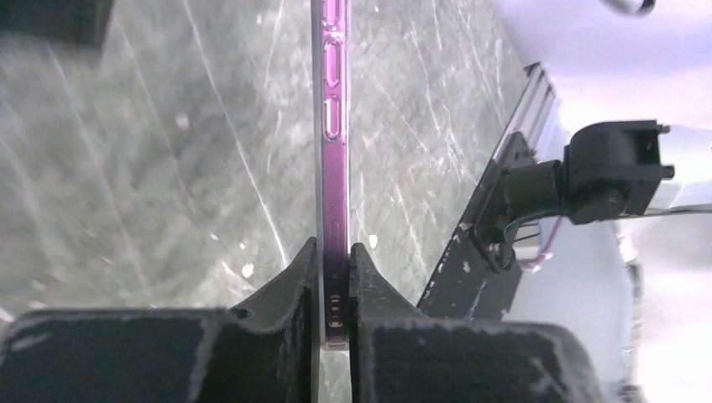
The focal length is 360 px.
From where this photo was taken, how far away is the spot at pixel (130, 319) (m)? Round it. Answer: Depth: 0.03 m.
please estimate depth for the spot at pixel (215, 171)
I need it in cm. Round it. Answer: The camera is 21 cm from the spot at pixel (215, 171).
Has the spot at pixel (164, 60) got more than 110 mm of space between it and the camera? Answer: Yes
